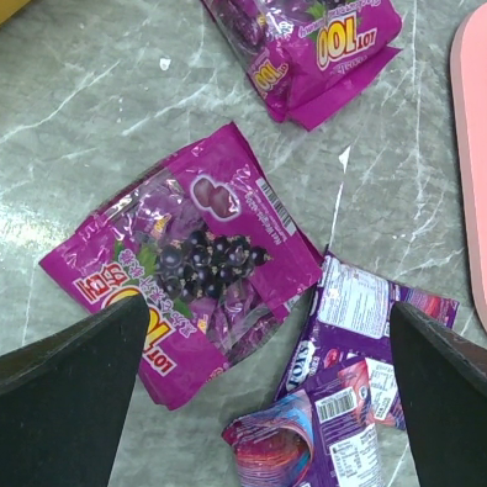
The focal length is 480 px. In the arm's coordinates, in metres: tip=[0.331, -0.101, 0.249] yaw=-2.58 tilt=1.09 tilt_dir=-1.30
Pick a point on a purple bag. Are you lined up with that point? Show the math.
Purple bag: at (307, 459)
Spot straight below the gripper: (130, 312)
Gap right in the image ≈ 0.133 m
Gap up in the image ≈ -0.112 m
Image right, in the arm's axes = (cos(yaw), sin(yaw)) = (cos(-2.58), sin(-2.58)) = (-0.846, -0.533)
Image up, in the arm's axes = (-sin(yaw), cos(yaw)) = (0.533, -0.846)
Move = gap right * image right + gap up * image up = 0.133 * (-0.846, -0.533) + (-0.112) * (0.533, -0.846) = (-0.172, 0.024) m
Target = tip + move = (0.331, -0.101) + (-0.172, 0.024) = (0.159, -0.077) m
Distance to move = sqrt((-0.172)^2 + 0.024^2) = 0.174 m
Lined up (within 0.02 m)? 0.174 >= 0.02, so no
